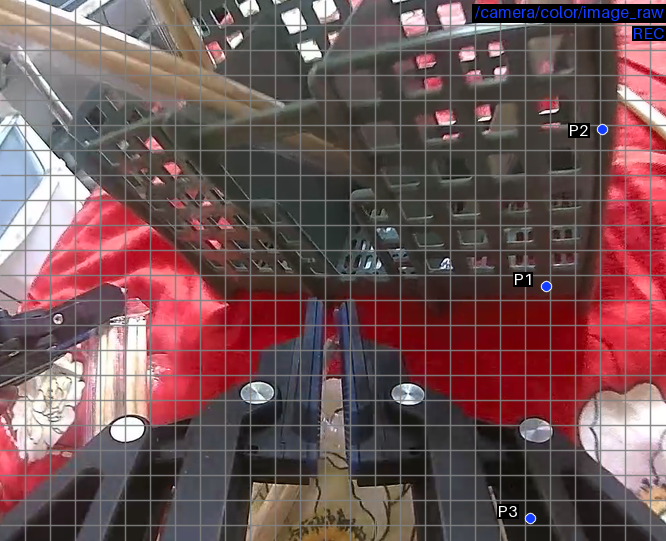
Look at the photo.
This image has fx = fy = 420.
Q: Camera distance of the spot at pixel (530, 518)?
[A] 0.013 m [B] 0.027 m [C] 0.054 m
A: C
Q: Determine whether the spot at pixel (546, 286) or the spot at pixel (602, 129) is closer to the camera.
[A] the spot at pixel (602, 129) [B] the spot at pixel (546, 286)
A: A
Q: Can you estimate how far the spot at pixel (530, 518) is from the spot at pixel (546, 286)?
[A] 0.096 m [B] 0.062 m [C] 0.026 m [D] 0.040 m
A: A
